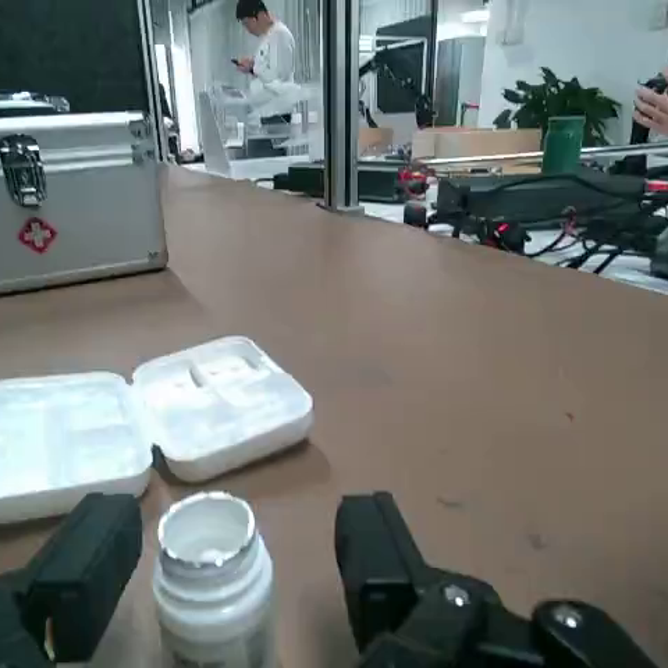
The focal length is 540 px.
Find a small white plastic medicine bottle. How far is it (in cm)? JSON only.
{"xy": [212, 581], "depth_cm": 13.3}
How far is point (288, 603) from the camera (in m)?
0.18
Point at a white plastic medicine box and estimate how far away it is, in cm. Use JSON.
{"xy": [54, 439], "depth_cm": 25.6}
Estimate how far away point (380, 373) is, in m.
0.34
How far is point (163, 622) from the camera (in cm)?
13.7
